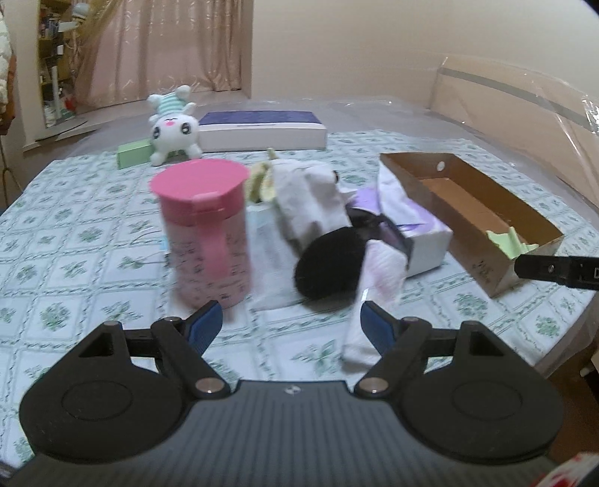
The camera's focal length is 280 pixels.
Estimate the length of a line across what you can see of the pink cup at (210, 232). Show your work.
Real size ≈ 7.4 cm
Edges: (166, 234), (245, 232)
Size in pixels = √((245 - 166)² + (234 - 232)²) = 79 px
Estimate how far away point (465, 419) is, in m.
0.04
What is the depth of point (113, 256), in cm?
33.1
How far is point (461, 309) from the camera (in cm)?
28.1
